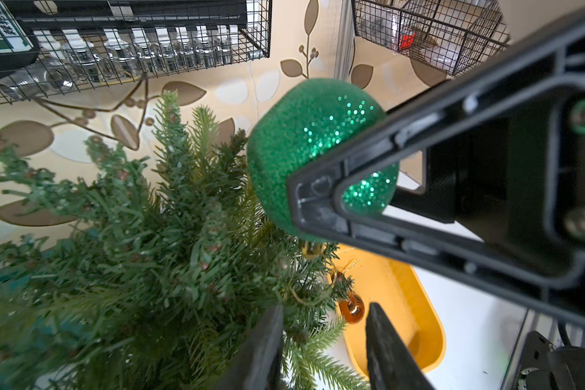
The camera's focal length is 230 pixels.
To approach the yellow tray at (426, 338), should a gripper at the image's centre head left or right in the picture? right
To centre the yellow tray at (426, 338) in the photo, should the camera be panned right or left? right
